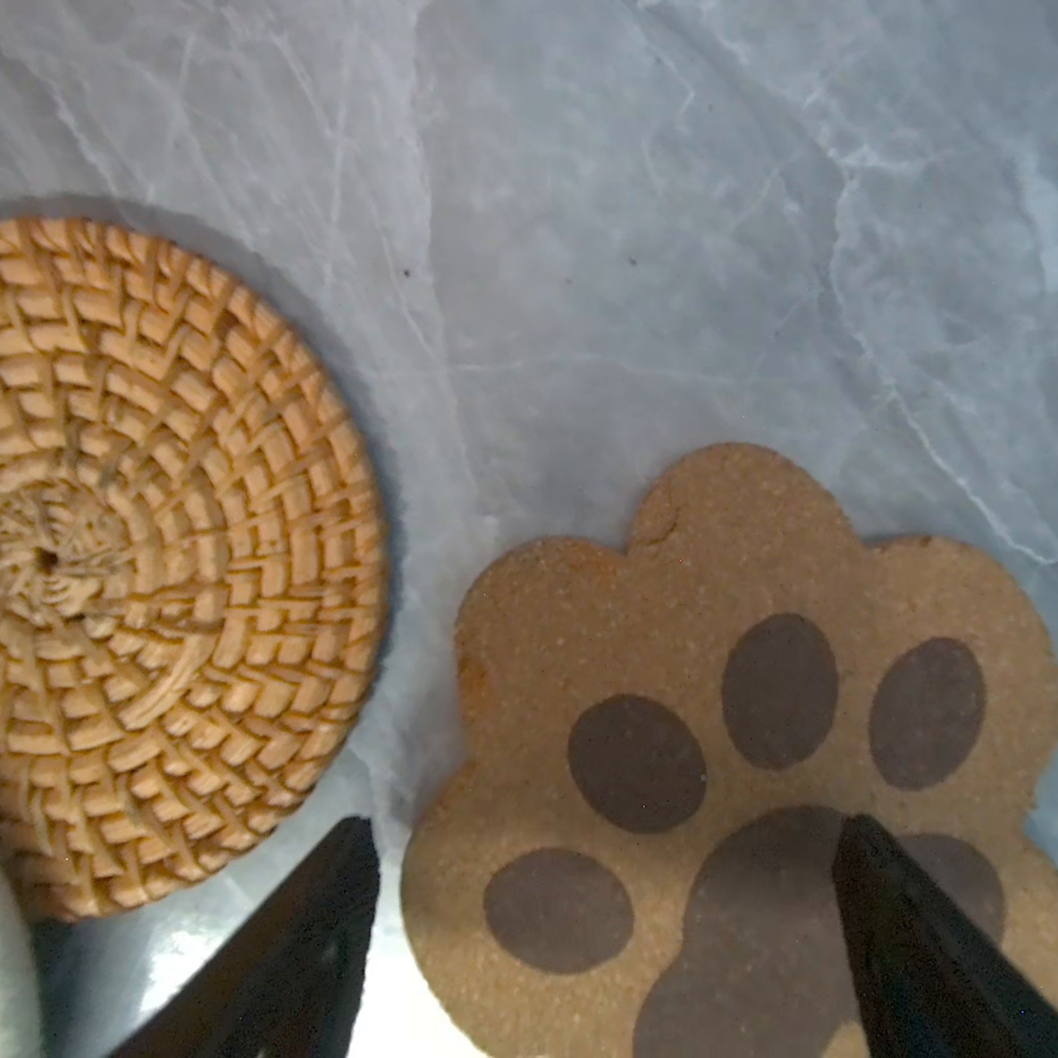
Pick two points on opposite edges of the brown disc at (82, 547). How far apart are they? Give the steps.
True size ~ 10.6 cm
Edges: (82, 221), (82, 916)
Size in the image = 916 - 221 = 695 px
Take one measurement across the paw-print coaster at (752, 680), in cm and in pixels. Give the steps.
True size ~ 10.0 cm
Edges: (469, 751), (1051, 751)
Size in the image = 1051 - 469 = 582 px
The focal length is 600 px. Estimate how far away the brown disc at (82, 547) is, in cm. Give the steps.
Depth = focal length * true size / size in the image = 600 * 10.6 / 695 = 9.2 cm
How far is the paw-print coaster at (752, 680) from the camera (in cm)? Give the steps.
Depth = focal length * true size / size in the image = 600 * 10.0 / 582 = 10.3 cm
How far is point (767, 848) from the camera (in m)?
0.10
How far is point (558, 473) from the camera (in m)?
0.11
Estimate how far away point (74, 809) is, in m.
0.10
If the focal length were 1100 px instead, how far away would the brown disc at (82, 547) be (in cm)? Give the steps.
Depth = focal length * true size / size in the image = 1100 * 10.6 / 695 = 16.8 cm
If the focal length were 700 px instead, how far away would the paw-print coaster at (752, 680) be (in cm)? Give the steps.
Depth = focal length * true size / size in the image = 700 * 10.0 / 582 = 12.0 cm
